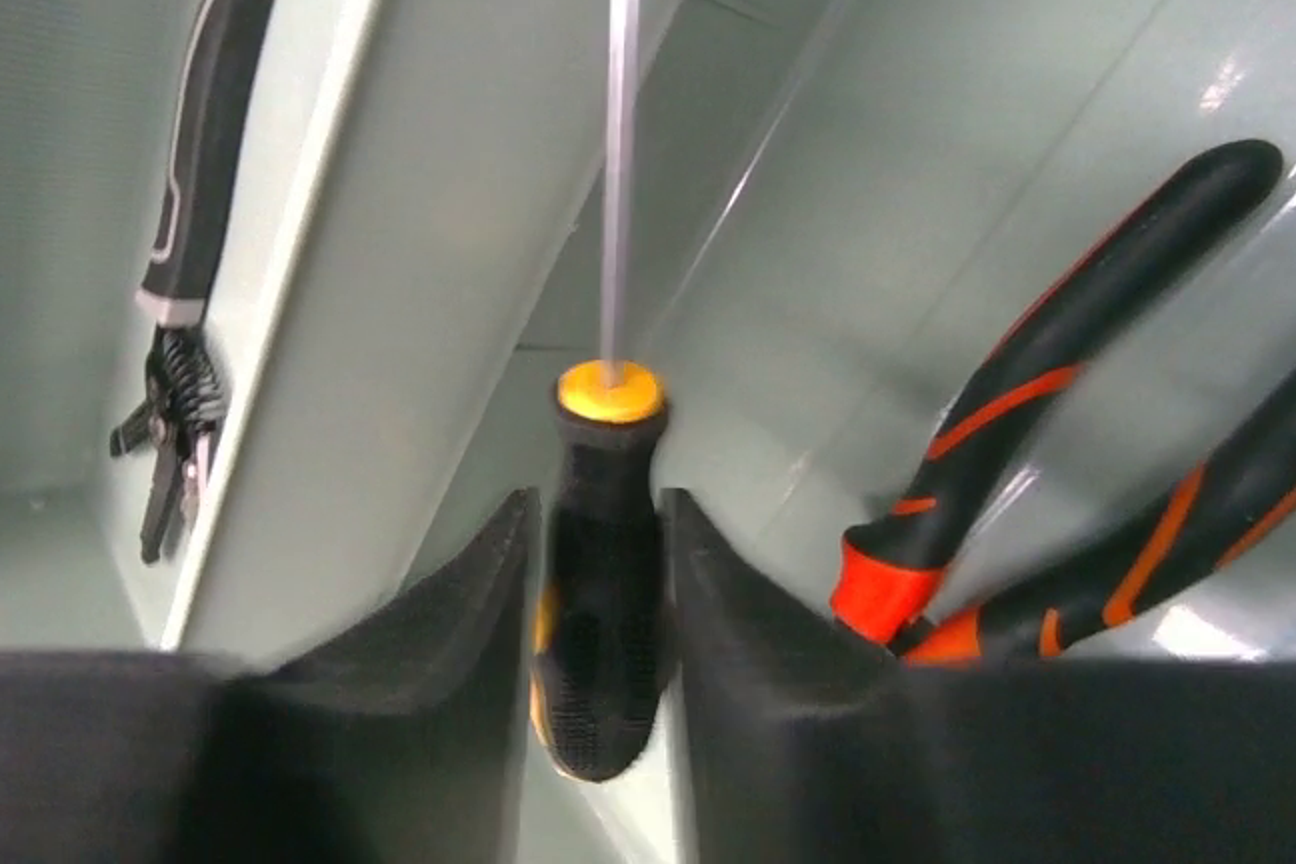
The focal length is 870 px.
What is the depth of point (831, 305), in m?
0.235
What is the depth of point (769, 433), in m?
0.253
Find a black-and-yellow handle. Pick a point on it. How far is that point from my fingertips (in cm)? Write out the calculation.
Where the fingertips would meet: pixel (598, 504), depth ~ 14.9 cm
Black-and-yellow handle: pixel (599, 643), depth ~ 12.7 cm
Forward = object depth - fingertip depth = 12.7 - 14.9 = -2.2 cm
Right of the fingertips ~ 0.0 cm
Down from the fingertips ~ 1.8 cm
Straight-line distance = sqrt(forward**2 + right**2 + down**2) = sqrt((-2.2)**2 + 0.0**2 + 1.8**2) = 2.8 cm
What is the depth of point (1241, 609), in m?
0.173
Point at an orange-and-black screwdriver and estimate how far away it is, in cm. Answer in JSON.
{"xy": [899, 549], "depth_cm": 20.5}
